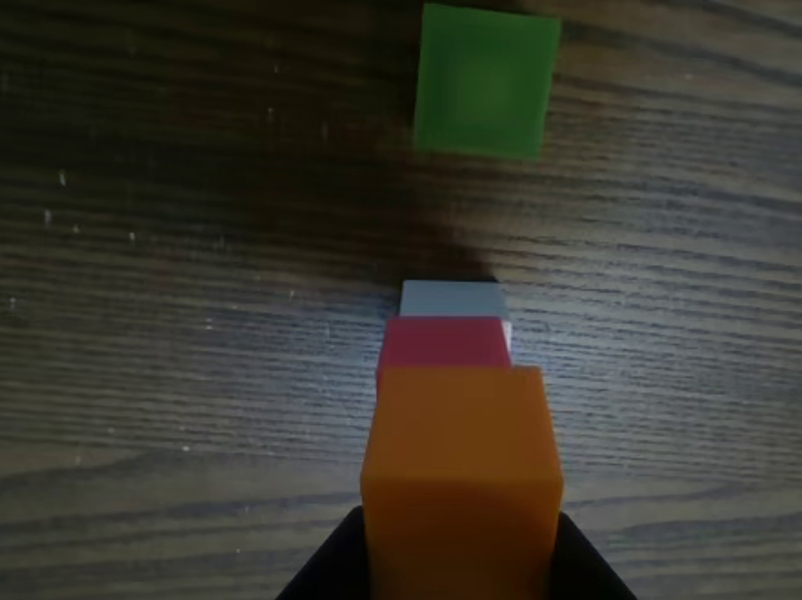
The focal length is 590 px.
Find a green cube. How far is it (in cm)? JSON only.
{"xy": [486, 48], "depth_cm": 10.9}
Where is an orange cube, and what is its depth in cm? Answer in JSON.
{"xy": [461, 464], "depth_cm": 8.3}
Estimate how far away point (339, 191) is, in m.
0.15
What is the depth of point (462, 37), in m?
0.11
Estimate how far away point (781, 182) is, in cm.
14.9
